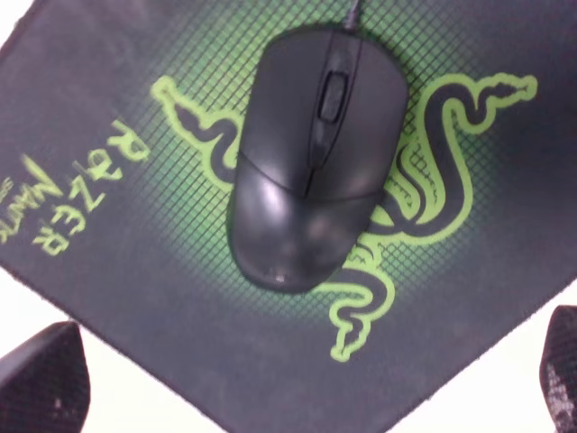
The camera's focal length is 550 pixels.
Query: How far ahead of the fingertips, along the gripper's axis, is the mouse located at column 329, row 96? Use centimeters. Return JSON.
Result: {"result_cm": 9.5}
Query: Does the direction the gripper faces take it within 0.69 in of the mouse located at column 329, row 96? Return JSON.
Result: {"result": false}
